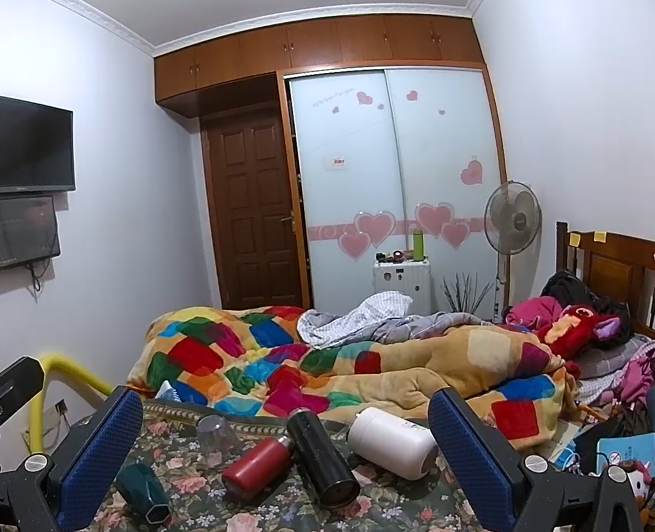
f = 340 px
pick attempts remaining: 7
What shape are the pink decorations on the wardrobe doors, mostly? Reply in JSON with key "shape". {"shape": "heart"}
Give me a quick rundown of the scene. It's a bedroom with a bed covered by a colourful patchwork blanket, and several bottles and cups lie on a floral cloth in front of the gripper. Behind the bed are a wooden door, a white sliding wardrobe and a standing fan. Two dark screens hang on the left wall.
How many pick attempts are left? There are 7 pick attempts left.
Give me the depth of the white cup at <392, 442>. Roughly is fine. About 44 centimetres.
